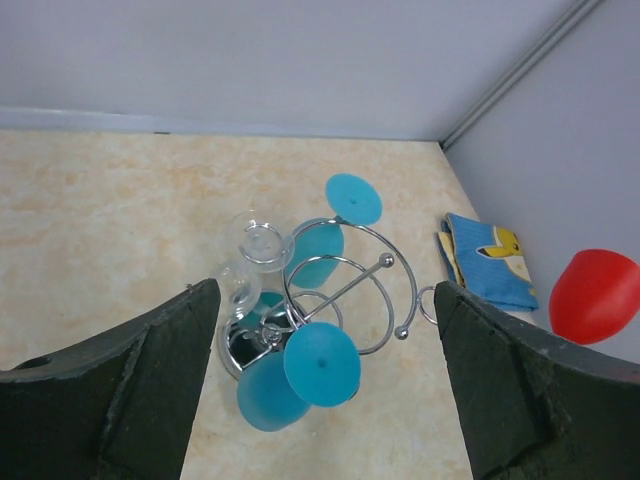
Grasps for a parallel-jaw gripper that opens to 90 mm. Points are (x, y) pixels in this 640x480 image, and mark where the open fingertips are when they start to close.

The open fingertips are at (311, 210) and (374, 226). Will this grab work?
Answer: Yes

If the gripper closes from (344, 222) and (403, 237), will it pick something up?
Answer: No

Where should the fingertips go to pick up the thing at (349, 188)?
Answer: [[309, 209], [375, 228]]

